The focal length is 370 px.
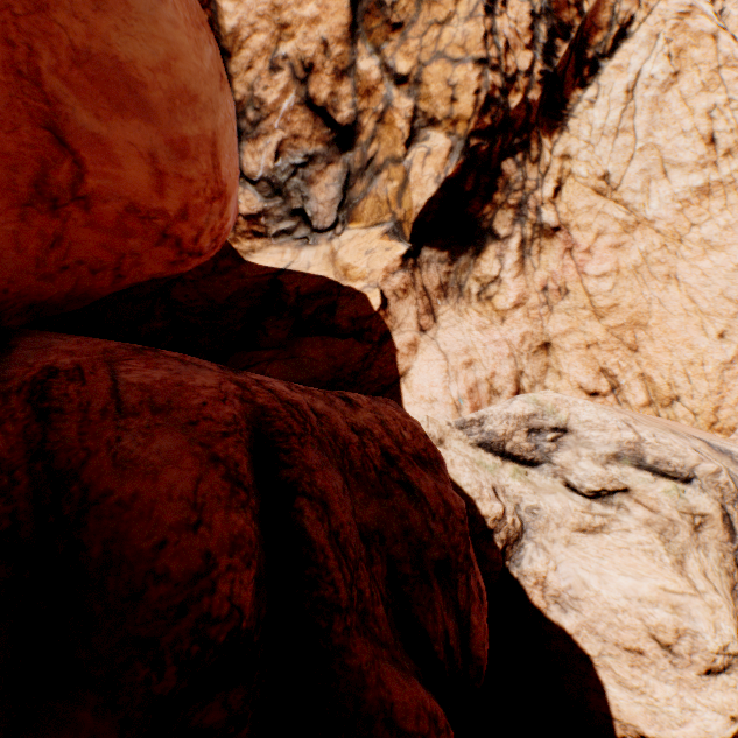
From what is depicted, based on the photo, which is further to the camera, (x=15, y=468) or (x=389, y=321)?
(x=389, y=321)

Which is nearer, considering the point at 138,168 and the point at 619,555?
the point at 138,168

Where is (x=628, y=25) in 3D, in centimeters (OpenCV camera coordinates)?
(987, -1304, 1423)

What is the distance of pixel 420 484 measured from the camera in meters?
4.74

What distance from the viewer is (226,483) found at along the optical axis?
122 inches

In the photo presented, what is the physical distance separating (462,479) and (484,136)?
11026 mm

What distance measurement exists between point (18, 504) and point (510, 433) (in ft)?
27.4

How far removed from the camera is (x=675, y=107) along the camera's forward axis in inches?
570

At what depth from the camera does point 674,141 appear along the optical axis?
14449mm

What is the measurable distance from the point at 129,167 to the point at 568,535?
969 centimetres

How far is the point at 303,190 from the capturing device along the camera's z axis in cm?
1452

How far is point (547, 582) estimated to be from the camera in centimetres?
767

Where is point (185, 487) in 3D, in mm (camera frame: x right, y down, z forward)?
(-1399, 911, 2843)

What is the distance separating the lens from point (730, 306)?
42.5 ft

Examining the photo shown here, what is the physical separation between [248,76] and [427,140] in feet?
24.1

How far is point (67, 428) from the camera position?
9.71ft

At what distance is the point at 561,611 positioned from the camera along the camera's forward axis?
746cm

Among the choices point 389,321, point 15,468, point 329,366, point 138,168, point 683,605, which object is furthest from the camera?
point 389,321

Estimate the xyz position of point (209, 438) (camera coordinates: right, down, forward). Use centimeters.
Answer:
(-143, 63, 334)

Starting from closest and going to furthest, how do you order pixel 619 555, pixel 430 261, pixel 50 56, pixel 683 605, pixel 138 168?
pixel 50 56 < pixel 138 168 < pixel 683 605 < pixel 619 555 < pixel 430 261

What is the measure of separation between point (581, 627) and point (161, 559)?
818cm

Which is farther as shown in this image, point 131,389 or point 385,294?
point 385,294

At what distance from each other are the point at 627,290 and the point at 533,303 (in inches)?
139
